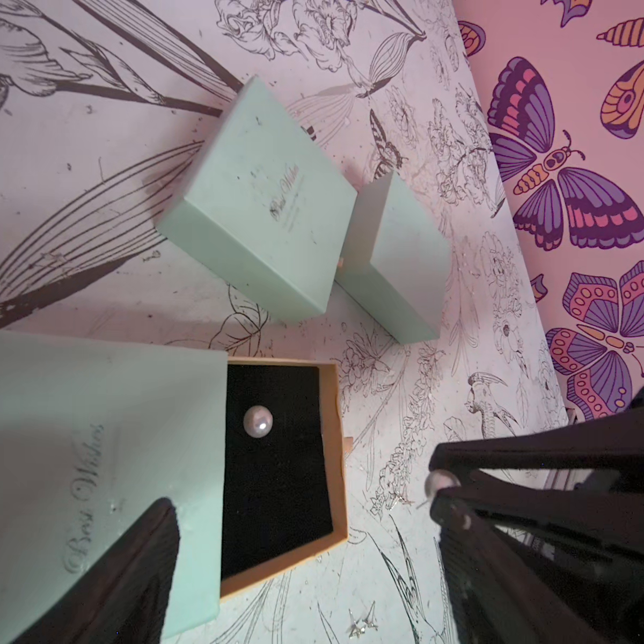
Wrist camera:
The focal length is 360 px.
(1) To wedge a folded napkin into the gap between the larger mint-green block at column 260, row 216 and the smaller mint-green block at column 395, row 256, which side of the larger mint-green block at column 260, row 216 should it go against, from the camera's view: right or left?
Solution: right
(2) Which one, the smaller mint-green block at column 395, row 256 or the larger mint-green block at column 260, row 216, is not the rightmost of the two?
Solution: the larger mint-green block
